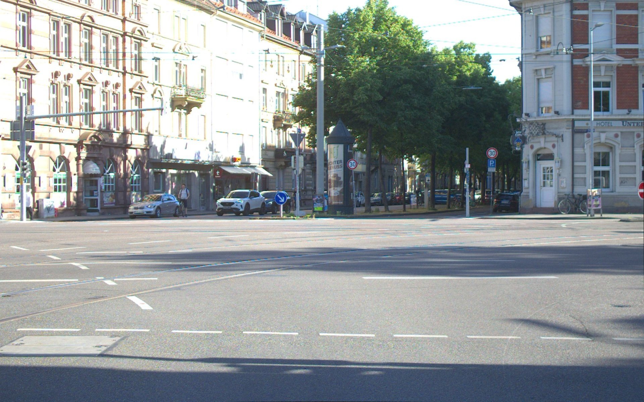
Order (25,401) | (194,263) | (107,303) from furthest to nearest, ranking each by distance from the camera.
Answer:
1. (194,263)
2. (107,303)
3. (25,401)

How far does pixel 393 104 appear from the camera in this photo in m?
71.7

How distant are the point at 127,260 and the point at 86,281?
3.75 m

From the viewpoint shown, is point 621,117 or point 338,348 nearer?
point 338,348

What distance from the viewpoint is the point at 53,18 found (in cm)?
6354

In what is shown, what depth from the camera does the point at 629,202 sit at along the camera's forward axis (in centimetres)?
5740

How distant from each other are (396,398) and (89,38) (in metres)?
62.6

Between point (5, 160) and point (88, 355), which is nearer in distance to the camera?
point (88, 355)

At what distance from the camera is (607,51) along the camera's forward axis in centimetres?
5738

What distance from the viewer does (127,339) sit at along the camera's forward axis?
10.3 m

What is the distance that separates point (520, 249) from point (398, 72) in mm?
45912

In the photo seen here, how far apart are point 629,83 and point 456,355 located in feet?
165

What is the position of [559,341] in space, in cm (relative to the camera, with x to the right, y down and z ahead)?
(226, 135, 1083)

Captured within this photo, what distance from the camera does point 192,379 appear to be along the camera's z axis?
8.47m

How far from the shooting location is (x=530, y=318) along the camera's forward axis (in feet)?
40.9

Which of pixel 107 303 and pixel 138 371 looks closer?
pixel 138 371

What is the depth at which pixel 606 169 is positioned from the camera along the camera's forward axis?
57.8 metres

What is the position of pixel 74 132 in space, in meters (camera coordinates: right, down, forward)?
(-14.11, -3.67, 66.22)

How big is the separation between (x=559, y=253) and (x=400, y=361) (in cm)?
1356

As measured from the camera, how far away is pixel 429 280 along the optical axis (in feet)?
55.0

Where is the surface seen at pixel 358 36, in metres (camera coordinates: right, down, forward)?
(2.41, -9.89, 71.22)

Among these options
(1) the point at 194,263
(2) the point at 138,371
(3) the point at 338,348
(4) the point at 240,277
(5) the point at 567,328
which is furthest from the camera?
(1) the point at 194,263

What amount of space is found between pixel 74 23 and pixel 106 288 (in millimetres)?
53821
